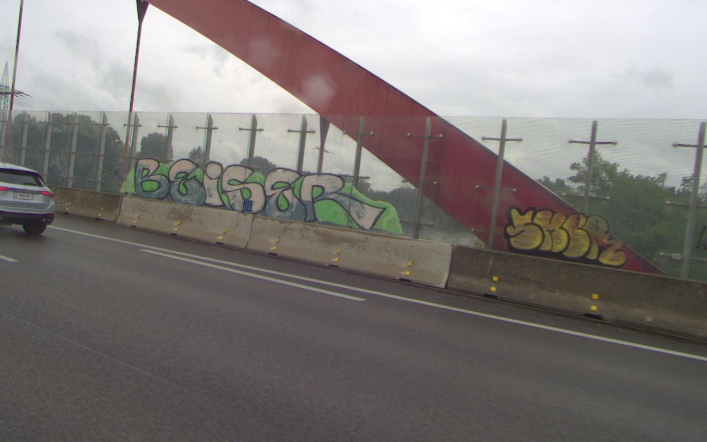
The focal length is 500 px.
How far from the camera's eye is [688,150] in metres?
11.0

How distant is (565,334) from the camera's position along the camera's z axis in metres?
8.72

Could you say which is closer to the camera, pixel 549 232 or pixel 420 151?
pixel 549 232

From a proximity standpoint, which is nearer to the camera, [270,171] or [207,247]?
[207,247]

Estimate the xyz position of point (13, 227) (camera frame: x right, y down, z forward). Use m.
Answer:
(-7.36, 0.14, 10.35)

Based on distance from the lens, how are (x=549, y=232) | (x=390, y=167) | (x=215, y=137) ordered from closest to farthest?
(x=549, y=232), (x=390, y=167), (x=215, y=137)

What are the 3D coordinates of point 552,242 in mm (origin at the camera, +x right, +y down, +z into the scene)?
(4593, 475, 12102)

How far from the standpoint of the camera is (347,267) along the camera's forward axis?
13081mm

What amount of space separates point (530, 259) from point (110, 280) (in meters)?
8.47

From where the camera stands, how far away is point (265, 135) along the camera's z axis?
52.3 ft

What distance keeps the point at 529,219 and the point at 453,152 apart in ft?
8.98

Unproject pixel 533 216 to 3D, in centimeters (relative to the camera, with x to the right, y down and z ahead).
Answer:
(424, -11, 1233)

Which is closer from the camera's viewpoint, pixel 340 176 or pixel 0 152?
pixel 340 176

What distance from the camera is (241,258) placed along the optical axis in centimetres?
1303

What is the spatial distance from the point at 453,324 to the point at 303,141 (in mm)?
8782

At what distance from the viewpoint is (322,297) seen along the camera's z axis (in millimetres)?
8900

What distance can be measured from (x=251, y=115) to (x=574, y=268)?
10.5 m

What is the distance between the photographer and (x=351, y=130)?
1519 cm

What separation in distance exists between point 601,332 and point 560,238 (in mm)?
3100

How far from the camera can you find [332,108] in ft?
51.3

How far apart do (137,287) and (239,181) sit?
30.3 ft

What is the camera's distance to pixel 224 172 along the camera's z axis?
656 inches

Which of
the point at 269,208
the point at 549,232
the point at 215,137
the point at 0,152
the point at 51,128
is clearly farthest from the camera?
the point at 0,152
